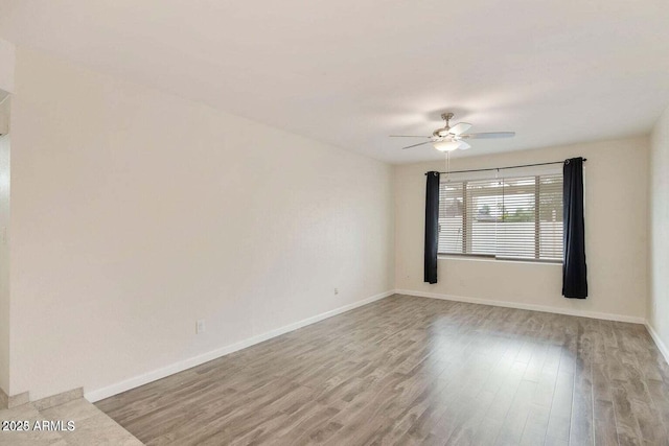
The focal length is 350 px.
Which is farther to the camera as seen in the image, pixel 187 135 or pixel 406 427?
pixel 187 135

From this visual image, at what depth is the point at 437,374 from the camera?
10.5ft

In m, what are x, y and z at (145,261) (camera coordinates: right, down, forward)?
(-1.66, 0.34, 3.06)

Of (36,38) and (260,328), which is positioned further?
(260,328)

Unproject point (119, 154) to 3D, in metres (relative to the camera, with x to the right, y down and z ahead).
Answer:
(-1.79, -0.57, 2.90)

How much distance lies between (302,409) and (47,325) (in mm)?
1943

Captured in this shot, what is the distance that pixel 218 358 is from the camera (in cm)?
357

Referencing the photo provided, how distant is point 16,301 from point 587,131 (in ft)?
20.0

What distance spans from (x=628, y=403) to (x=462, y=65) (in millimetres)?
2887

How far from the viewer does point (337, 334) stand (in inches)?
171

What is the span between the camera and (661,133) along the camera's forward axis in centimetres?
390

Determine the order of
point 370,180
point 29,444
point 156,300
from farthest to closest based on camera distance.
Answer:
point 370,180 → point 156,300 → point 29,444

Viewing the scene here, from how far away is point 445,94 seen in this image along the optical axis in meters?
3.23

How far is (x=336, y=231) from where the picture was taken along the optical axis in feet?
17.8

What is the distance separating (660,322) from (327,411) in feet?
13.0

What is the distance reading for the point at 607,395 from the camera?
2.80 metres

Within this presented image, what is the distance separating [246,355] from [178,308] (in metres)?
0.88

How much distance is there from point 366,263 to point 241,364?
3.17 metres

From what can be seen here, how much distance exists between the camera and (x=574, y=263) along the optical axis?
5148 millimetres

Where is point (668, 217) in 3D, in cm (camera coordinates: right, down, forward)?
(346, -5, 361)

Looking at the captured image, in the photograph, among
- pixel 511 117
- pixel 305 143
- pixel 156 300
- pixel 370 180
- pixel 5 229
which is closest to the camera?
pixel 5 229

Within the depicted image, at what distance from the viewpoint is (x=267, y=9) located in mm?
1998

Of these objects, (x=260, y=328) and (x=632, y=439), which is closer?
(x=632, y=439)
